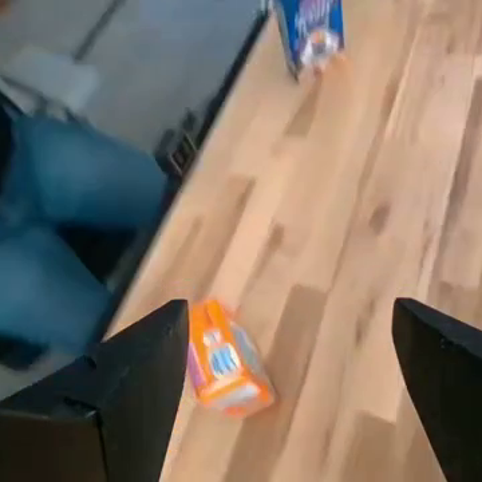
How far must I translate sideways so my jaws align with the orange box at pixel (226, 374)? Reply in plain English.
Around 31 millimeters left.

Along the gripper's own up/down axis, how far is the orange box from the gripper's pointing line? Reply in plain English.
Target offset 144 millimeters down.

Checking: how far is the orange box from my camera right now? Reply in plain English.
The camera is 312 millimeters from the orange box.

